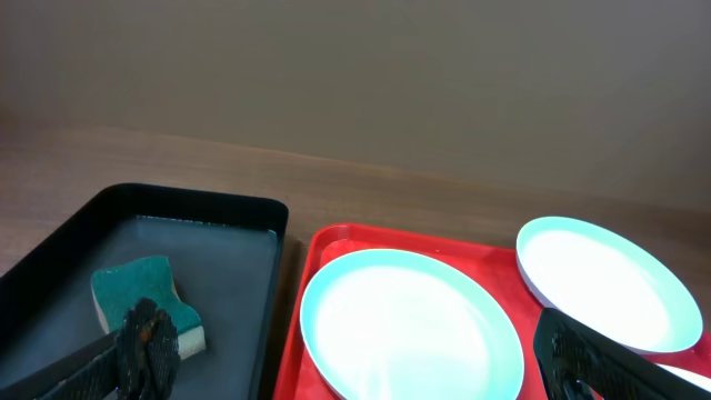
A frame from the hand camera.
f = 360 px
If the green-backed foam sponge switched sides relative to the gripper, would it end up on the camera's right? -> yes
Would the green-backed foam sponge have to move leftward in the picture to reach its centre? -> no
